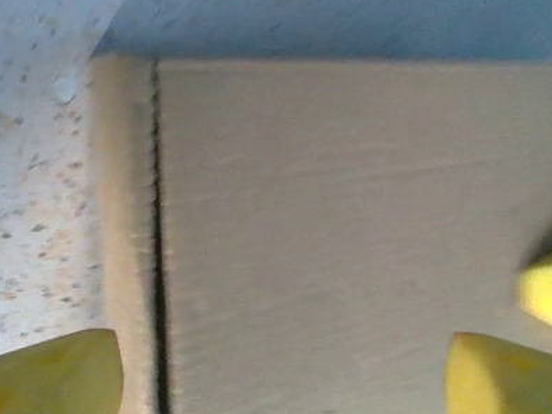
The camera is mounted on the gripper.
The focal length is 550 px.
1. Please report the distance between the lens and the surface at [70, 225]. (in centimetres) Reply in plain English.
I'd say 16.4 centimeters.
2. What is the depth value of the surface at [78, 63] (centimetres)? Reply in plain English.
It's roughly 15.1 centimeters from the lens.
3. how far away is the surface at [228, 160] from the camera in this shot
(in centimetres) Reply in plain English.
The surface at [228, 160] sits about 14.0 centimeters away.
4. Between the surface at [21, 238] and the surface at [445, 80], which is at greater depth? Reply in plain English.
The surface at [445, 80] is the farther one.
5. how far between the surface at [228, 160] and the surface at [21, 238]
(in centimetres) Reply in plain English.
That's roughly 6.5 centimeters.
